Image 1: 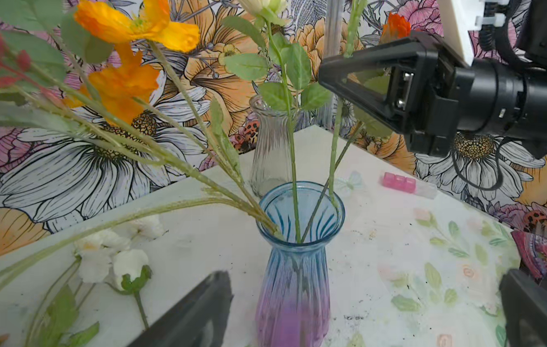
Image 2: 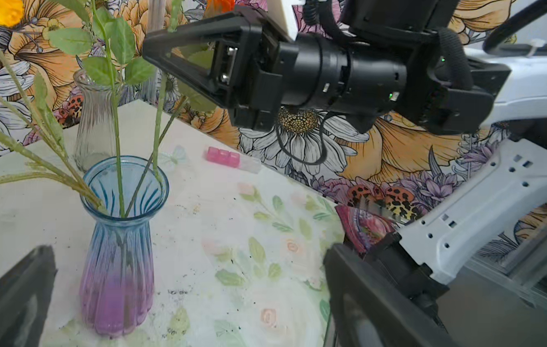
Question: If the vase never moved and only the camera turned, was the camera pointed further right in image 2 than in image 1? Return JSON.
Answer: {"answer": "yes"}

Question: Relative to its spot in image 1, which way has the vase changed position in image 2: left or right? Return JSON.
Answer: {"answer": "left"}

